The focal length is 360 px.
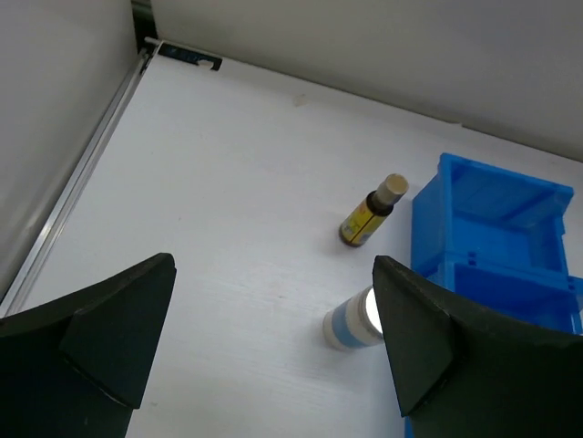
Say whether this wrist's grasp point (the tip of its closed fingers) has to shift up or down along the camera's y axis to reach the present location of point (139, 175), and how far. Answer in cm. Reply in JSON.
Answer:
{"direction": "up", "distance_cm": 8.5}

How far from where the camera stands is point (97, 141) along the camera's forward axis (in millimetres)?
552

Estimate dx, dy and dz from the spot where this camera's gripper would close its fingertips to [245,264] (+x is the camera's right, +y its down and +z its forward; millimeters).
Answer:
(-49, 41, 347)

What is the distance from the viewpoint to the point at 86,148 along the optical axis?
22.04 inches

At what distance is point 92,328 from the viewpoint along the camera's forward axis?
0.089 meters

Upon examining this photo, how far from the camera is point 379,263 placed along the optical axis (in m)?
0.140

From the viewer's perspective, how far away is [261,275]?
494 mm

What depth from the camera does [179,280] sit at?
0.471m

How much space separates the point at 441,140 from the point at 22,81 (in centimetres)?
64.1

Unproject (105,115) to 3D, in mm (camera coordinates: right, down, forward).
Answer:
(-297, -177, 587)

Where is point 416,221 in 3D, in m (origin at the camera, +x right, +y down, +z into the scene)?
(0.203, -0.002, 0.549)

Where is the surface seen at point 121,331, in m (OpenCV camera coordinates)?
(-0.048, 0.032, 0.105)

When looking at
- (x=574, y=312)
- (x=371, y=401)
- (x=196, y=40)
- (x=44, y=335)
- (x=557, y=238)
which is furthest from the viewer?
(x=196, y=40)

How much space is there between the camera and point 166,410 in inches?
16.10

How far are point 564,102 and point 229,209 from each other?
601 mm

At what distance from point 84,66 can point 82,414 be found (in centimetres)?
55.7

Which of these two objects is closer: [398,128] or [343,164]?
[343,164]

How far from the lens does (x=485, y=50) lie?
0.558 meters

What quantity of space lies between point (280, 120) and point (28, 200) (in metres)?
0.388

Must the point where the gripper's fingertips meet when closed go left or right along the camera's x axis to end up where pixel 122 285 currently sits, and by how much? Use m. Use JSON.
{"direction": "left", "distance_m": 0.043}

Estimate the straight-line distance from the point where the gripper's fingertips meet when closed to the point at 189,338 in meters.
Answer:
0.341

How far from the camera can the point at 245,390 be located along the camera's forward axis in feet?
1.416

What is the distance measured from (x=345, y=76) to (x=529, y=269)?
1.416 ft

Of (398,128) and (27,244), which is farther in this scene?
(398,128)

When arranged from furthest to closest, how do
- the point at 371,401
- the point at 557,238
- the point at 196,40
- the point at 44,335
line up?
the point at 196,40 → the point at 557,238 → the point at 371,401 → the point at 44,335

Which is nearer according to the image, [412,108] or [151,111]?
[151,111]

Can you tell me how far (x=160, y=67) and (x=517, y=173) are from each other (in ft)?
1.937
